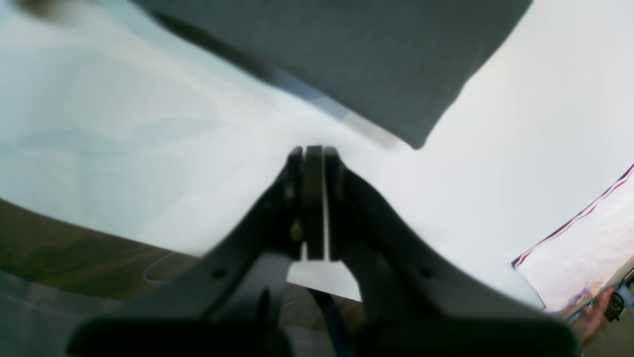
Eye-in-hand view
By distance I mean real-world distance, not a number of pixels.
Quick check: how far is point (582,64) from point (153,83)? Use a full sentence.
Measured point to point, point (582,64) and point (153,83) are 283 mm apart.
Estimate the distance from the camera to point (508,225). Use a full sentence.
Measured from the camera, point (508,225) is 350 mm away.
Pick the farther one: point (460,205) or point (153,83). Use a full sentence.
Between point (153,83) and point (460,205), the one that lies farther from the camera is point (460,205).
point (557,170) further than 600 mm from cam
Reply YES or NO.
NO
Quick sanity check: point (459,310) more than 20 mm out from the camera? Reply YES or NO.
YES
